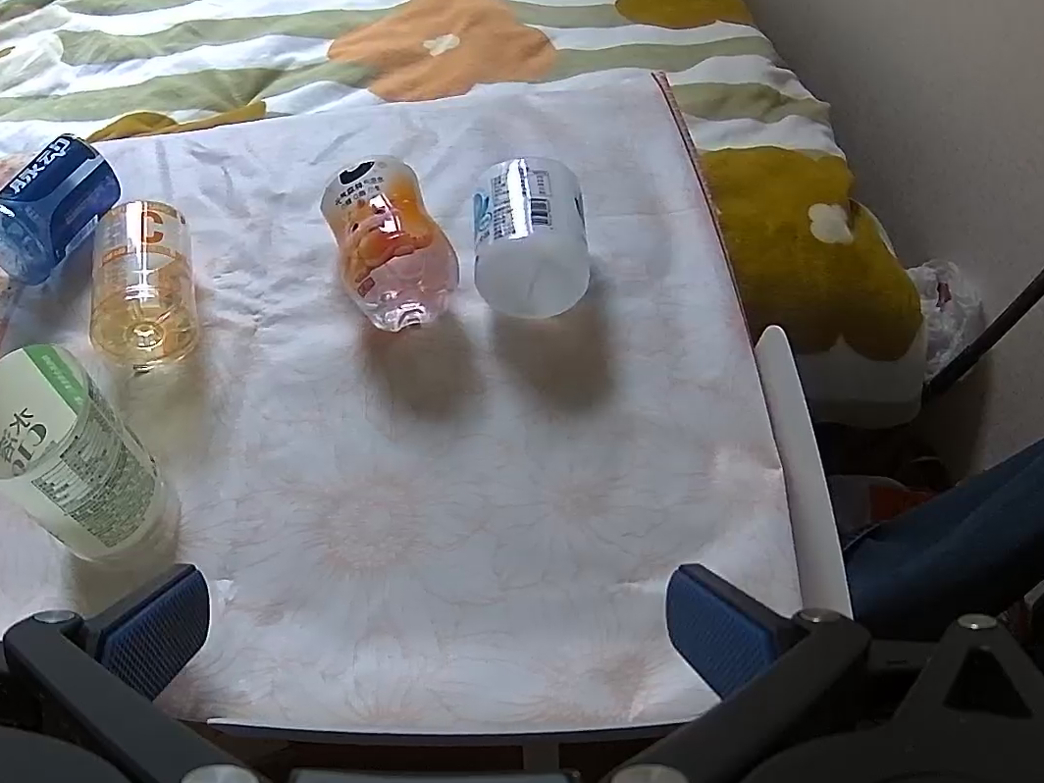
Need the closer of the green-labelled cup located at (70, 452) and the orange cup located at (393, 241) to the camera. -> The green-labelled cup is the nearer one.
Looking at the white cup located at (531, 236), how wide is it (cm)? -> About 5.7 cm, judging by the image.
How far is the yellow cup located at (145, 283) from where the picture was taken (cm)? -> I'd estimate 35.3 cm.
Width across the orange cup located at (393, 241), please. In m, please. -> roughly 0.053 m
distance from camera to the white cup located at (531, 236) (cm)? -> Around 35.6 cm.
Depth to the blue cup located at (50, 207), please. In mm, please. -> Approximately 397 mm.
